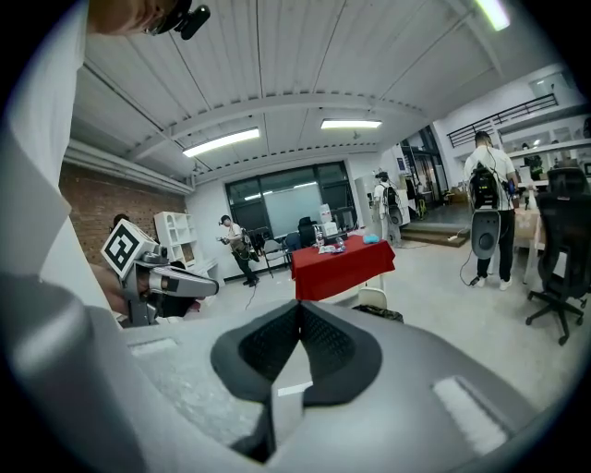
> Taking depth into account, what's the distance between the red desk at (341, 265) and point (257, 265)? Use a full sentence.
The estimated distance from point (257, 265) to the red desk at (341, 265) is 285.0 cm.
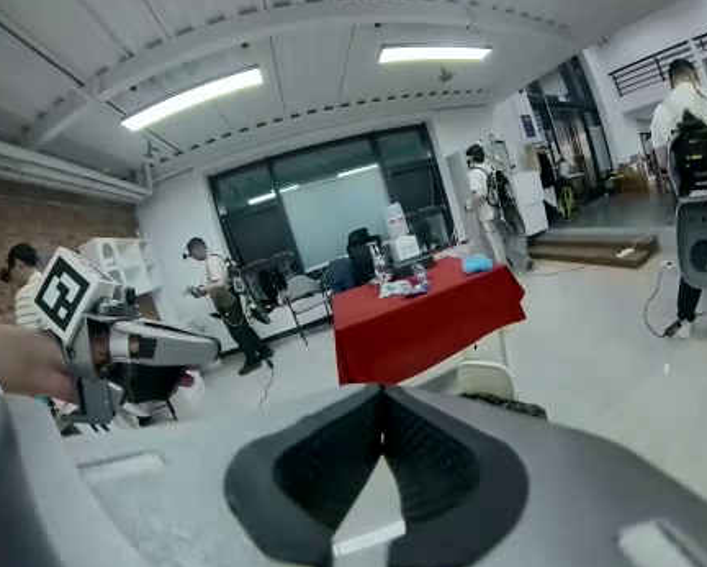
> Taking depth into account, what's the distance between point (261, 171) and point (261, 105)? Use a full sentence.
The estimated distance from point (261, 105) to point (261, 171) is 111.3 cm.
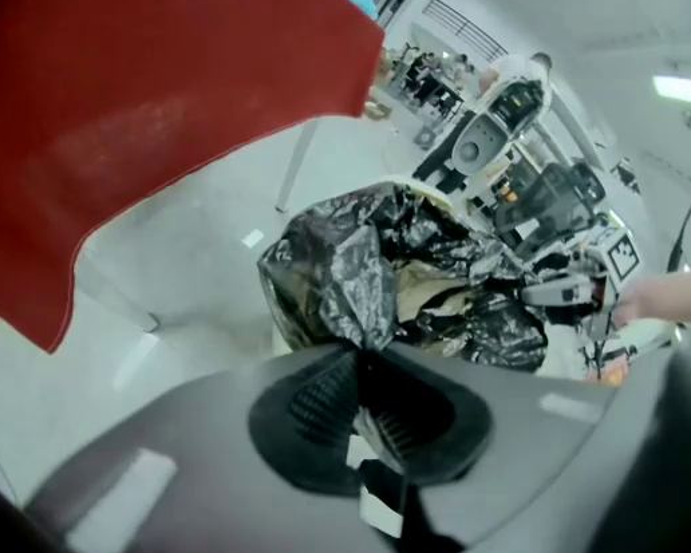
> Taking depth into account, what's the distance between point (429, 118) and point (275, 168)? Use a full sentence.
The estimated distance from point (275, 168) to point (429, 118) is 402.9 cm.
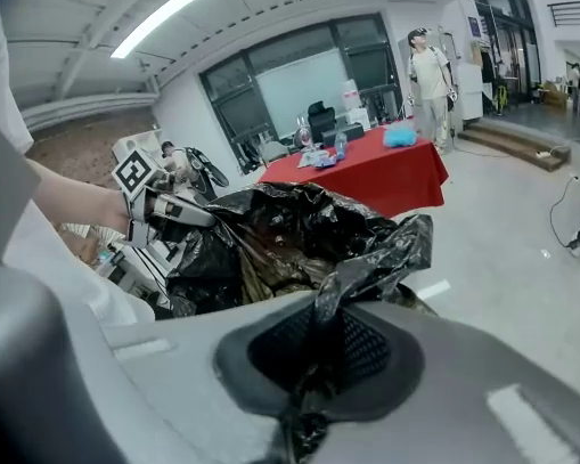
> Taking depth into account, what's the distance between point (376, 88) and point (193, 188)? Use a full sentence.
The estimated distance from point (193, 188) to point (376, 88) is 375.5 cm.
